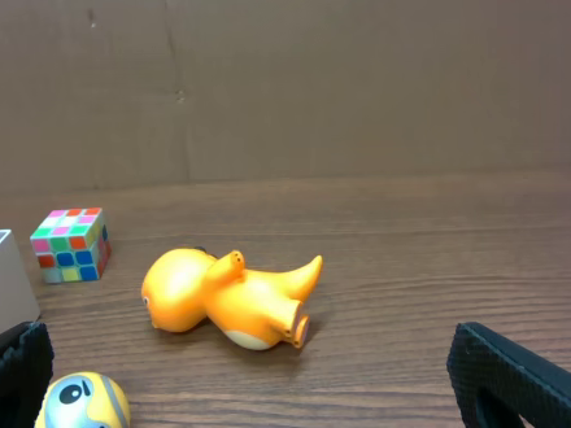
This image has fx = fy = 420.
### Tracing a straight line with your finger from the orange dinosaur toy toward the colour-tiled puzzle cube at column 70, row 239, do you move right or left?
Left

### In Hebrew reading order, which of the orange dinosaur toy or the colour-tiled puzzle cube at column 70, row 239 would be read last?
The colour-tiled puzzle cube

